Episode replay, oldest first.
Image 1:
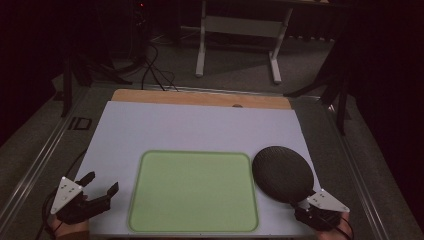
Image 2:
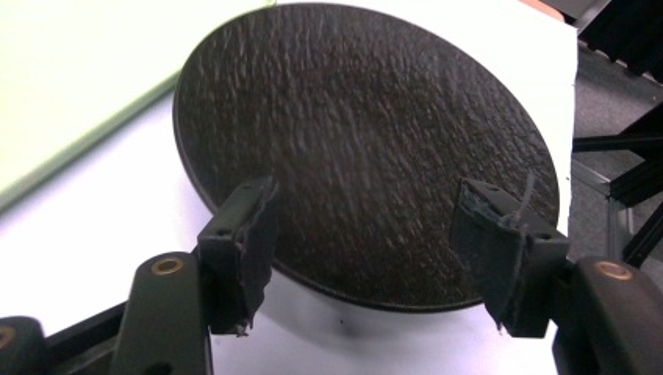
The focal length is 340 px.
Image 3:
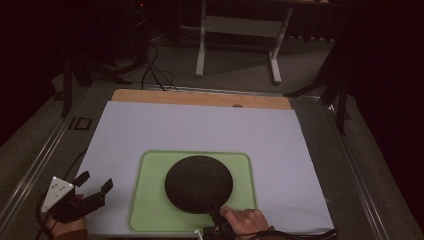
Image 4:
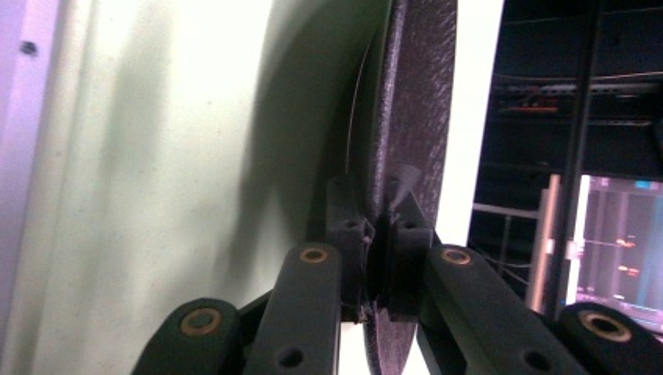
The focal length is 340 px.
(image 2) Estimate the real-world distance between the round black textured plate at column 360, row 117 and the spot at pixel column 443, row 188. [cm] 6.1
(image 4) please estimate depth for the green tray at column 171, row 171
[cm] 9.7
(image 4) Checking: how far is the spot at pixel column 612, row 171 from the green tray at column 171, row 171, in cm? 198.4
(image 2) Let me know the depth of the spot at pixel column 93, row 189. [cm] 14.7
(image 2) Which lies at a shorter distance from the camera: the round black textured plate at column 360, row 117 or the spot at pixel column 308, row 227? spot at pixel column 308, row 227
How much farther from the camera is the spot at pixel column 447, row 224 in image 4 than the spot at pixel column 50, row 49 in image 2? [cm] 19.5
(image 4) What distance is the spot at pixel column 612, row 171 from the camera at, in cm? 155.2
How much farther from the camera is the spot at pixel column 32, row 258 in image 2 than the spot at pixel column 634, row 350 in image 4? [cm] 7.5
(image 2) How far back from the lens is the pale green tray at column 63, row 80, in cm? 17.2
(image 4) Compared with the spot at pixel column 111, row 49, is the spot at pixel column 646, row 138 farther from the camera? Yes
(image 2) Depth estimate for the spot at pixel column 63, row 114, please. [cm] 16.2
